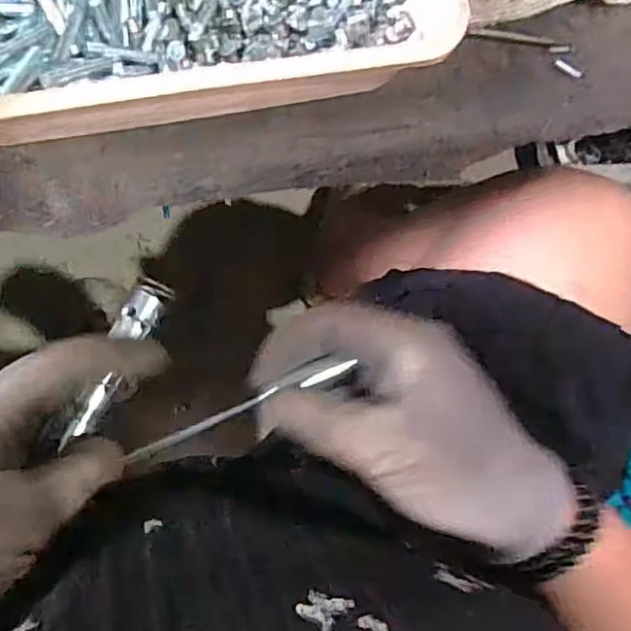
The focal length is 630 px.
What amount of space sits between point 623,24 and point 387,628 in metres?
0.288

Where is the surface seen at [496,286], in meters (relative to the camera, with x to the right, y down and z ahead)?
(0.102, -0.016, 0.406)

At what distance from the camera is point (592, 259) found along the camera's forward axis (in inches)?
16.03

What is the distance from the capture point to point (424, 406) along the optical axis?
0.266 metres

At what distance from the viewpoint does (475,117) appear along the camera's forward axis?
301 millimetres

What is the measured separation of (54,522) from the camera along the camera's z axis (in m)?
0.222

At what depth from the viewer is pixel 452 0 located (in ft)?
0.835

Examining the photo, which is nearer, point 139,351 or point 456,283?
point 139,351

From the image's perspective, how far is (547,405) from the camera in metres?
0.397

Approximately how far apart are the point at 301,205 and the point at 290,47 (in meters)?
0.645

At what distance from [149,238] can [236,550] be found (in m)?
0.652

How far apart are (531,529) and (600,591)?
5.2 centimetres

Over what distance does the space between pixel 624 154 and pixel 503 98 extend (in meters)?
0.815

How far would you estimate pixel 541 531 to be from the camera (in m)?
0.271

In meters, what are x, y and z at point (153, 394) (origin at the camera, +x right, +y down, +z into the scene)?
(-0.230, 0.111, 0.838)

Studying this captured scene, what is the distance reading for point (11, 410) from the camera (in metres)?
0.217

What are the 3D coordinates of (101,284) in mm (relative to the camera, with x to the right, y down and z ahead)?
(-285, -39, 781)

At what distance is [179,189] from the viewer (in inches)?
10.02

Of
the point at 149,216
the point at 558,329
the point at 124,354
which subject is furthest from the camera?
the point at 149,216

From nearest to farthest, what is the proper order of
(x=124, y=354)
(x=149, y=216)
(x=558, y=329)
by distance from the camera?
(x=124, y=354) → (x=558, y=329) → (x=149, y=216)
